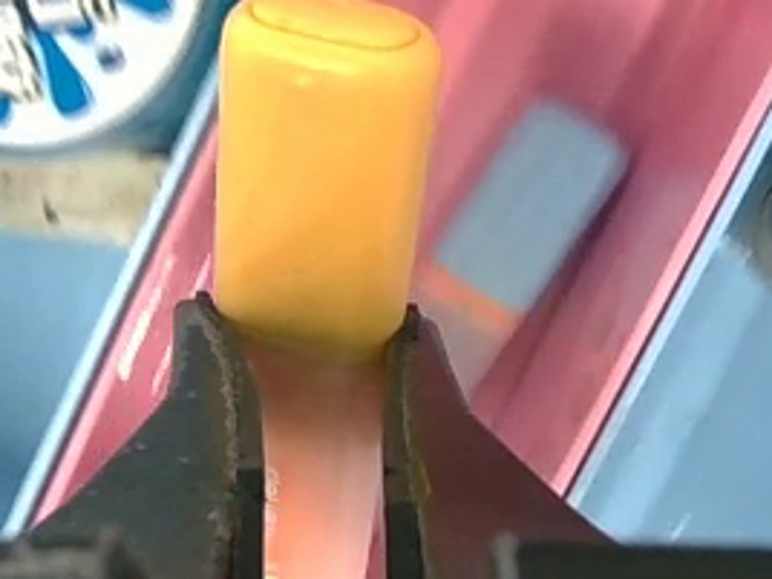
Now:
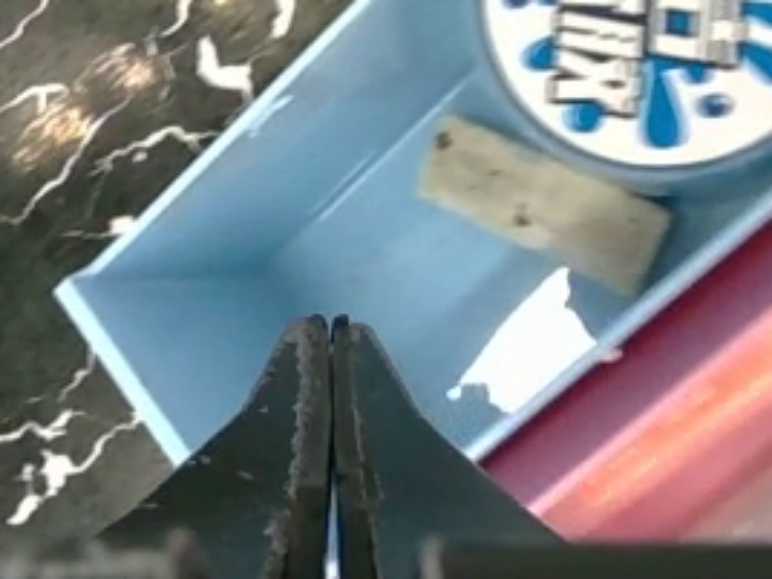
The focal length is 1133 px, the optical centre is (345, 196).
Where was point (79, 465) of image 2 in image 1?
out of view
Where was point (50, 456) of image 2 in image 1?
out of view
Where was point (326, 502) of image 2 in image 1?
on the gripper
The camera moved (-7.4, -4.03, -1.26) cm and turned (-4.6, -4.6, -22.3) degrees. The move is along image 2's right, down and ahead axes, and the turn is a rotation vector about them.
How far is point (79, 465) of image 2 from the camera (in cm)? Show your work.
Match in image 1: out of view, so can't triangulate
Estimated depth ≈ 30.2 cm
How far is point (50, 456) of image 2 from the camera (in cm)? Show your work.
Match in image 1: out of view, so can't triangulate
Estimated depth ≈ 30.4 cm
